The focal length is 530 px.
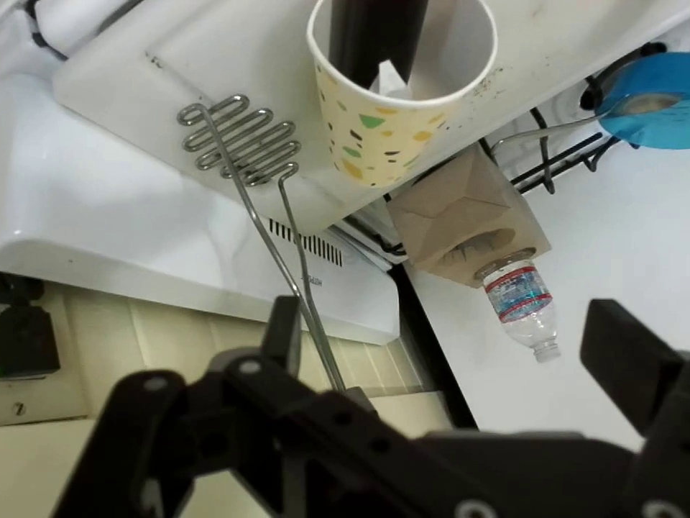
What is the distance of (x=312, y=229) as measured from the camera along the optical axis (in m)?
0.504

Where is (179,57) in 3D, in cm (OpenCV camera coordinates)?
(-8.5, -10.4, 27.1)

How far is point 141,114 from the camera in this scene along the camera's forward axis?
0.966ft

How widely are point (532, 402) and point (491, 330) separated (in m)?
0.113

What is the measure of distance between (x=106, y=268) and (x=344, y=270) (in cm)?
33.5

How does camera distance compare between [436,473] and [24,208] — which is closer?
[436,473]

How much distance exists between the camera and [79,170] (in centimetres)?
28.2

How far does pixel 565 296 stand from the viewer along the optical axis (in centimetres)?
72.9

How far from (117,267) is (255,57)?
14.2 cm

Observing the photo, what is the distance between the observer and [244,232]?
1.376 ft

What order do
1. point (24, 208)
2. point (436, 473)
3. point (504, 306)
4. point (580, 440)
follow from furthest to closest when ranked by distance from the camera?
point (504, 306)
point (24, 208)
point (580, 440)
point (436, 473)

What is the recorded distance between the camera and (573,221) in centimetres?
73.1

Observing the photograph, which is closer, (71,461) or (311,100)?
(71,461)

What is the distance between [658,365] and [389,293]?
0.623m

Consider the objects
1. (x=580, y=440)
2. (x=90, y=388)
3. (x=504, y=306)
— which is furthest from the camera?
(x=504, y=306)

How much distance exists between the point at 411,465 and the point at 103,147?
28.1 cm

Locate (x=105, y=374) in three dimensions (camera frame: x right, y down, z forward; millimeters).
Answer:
(-152, 73, 332)

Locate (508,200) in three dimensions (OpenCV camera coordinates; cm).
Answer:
(15.2, -5.5, 49.4)

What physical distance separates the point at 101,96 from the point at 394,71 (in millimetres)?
153

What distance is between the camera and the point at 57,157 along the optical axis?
0.272 meters

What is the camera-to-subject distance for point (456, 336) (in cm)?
80.1

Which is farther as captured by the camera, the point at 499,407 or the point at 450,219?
the point at 499,407

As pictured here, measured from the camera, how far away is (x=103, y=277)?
0.305m
